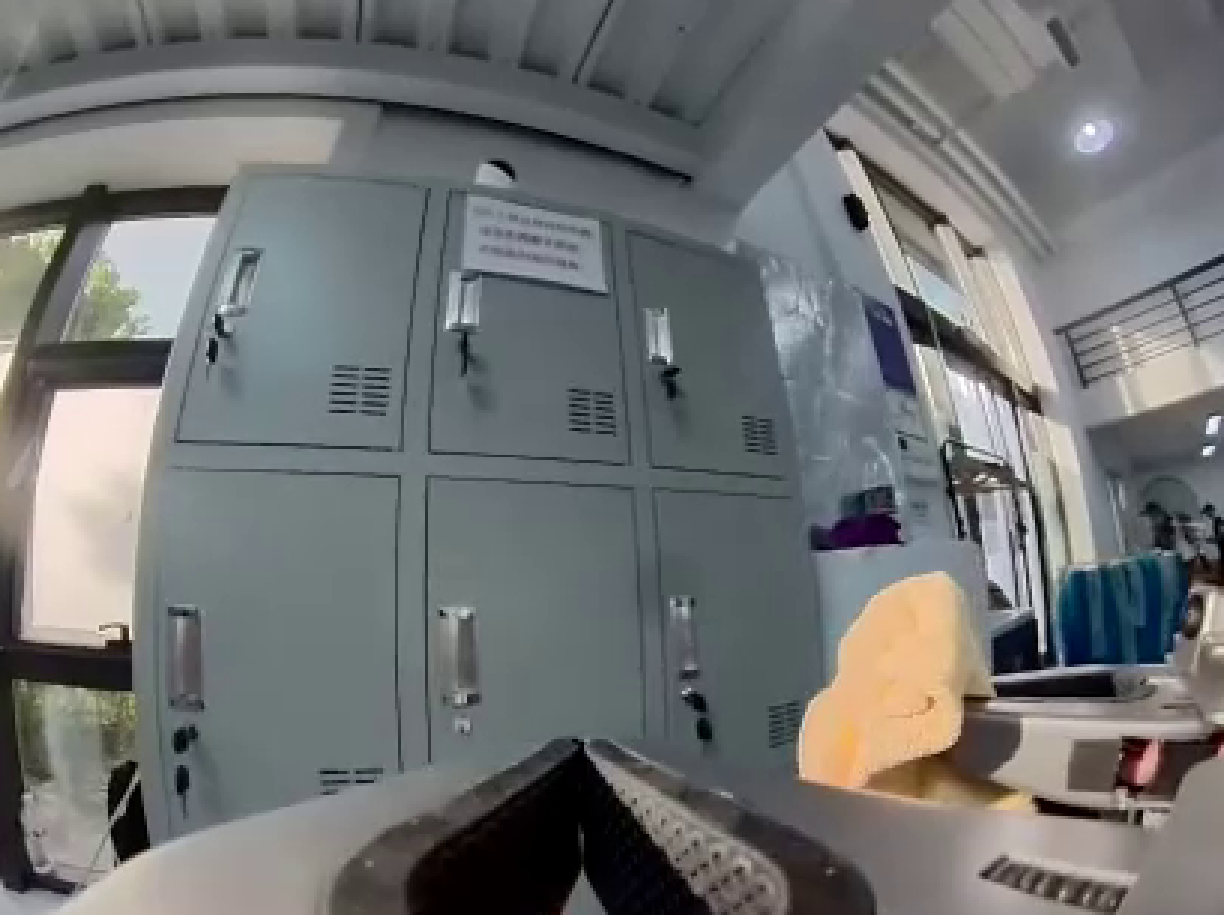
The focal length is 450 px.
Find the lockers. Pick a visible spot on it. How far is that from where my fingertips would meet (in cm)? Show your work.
Where the fingertips would meet: pixel (599, 728), depth ≈ 11.0 cm
Lockers: pixel (459, 539), depth ≈ 49.5 cm
Ahead = object depth − fingertip depth = 49.5 − 11.0 = 38.5 cm
Right of the fingertips ≈ -13.0 cm
Down from the fingertips ≈ -3.3 cm
Total distance = √(ahead² + right² + down²) = √(38.5² + (-13.0)² + (-3.3)²) = 40.8 cm
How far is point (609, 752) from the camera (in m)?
0.10
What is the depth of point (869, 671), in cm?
15.8
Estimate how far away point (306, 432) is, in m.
0.46
